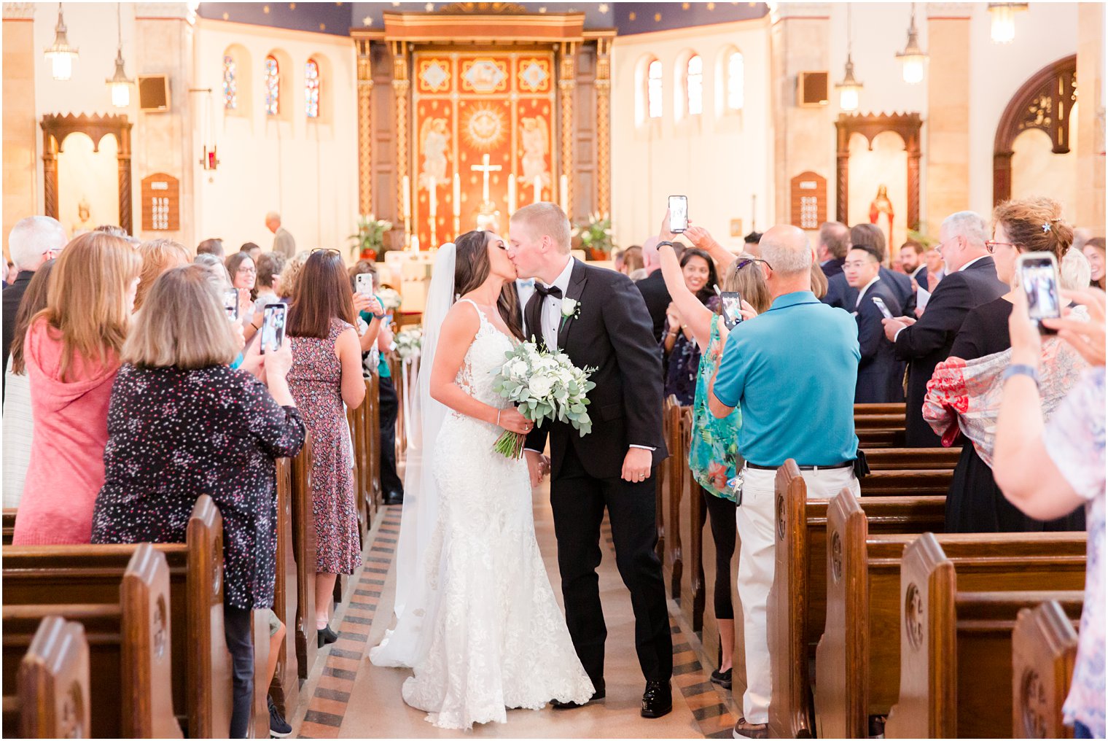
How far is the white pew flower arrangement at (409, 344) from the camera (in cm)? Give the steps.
Opposite edges: (408, 326), (408, 358)
True size ~ 28.1 cm
Size in pixels = 358 - 326 = 32 px
Focal length ~ 1090 px
Depth = focal length * true size / size in pixels = 1090 * 28.1 / 32 = 957.2 cm
